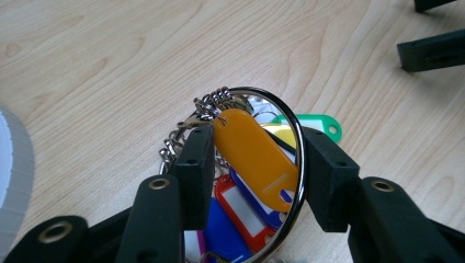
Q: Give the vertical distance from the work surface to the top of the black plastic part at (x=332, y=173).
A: Its top is 5.9 cm up.
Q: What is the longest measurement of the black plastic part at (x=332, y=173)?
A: It's about 3.7 cm long.
